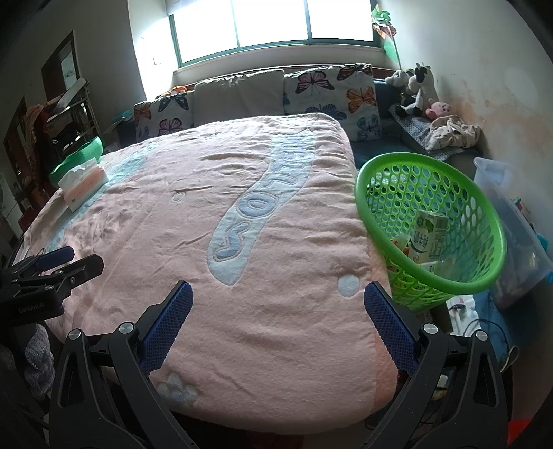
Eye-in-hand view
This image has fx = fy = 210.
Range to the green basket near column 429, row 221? About 12.6 in from the camera.
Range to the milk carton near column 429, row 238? About 12.5 in from the camera.
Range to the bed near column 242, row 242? About 9.6 in from the camera.
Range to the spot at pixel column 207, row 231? About 10.3 in from the camera.
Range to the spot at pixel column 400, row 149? About 39.9 in from the camera.
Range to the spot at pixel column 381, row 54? About 52.8 in from the camera.
